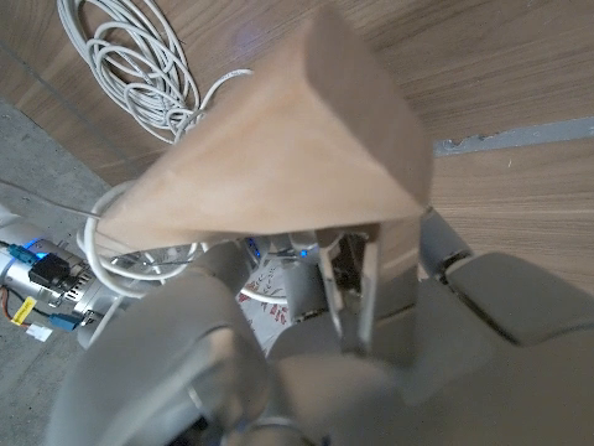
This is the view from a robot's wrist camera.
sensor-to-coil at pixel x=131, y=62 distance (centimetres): 38
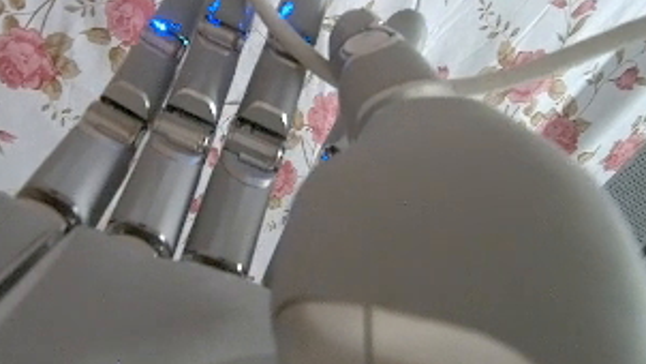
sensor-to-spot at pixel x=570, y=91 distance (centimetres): 61
